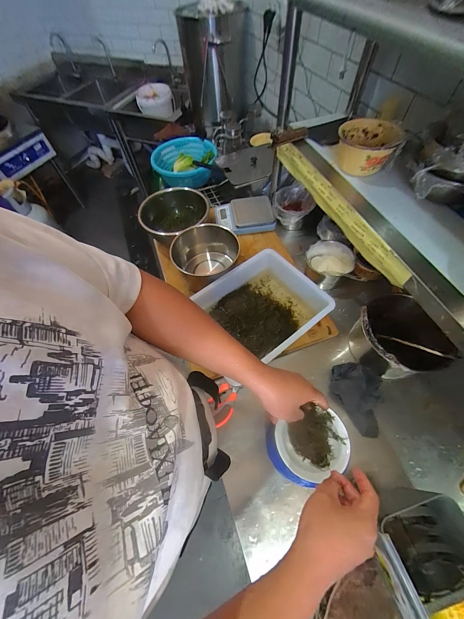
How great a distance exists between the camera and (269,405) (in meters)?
0.37

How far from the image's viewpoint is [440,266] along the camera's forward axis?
47.3cm

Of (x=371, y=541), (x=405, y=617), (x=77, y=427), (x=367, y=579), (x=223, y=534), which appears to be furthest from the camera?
(x=223, y=534)

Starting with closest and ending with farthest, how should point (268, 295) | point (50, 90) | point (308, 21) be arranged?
point (268, 295) → point (308, 21) → point (50, 90)

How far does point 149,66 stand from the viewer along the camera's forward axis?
1.58 meters

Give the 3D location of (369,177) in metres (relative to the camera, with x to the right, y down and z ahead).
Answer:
(0.363, -0.347, 0.619)

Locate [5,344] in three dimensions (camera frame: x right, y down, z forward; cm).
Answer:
(-15.3, 2.4, 15.8)

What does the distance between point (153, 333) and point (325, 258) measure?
698mm

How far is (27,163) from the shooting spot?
5.072 feet

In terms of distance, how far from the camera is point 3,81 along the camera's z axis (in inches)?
61.98

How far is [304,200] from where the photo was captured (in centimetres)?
96.3

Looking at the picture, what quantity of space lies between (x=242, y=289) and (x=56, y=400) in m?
0.62

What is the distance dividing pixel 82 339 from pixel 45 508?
0.388 ft

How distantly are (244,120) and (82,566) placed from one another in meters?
1.76

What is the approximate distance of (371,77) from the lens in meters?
0.75

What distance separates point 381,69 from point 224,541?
1.83 metres

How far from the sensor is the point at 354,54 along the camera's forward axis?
2.767ft

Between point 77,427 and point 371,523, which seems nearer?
point 77,427

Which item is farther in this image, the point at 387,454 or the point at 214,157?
the point at 214,157

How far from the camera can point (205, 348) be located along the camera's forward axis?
0.36 meters

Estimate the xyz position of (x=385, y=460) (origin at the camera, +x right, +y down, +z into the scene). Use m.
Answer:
(0.359, 0.352, 0.550)

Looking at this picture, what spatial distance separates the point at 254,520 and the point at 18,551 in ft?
1.73

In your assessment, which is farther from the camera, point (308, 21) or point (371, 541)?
point (308, 21)
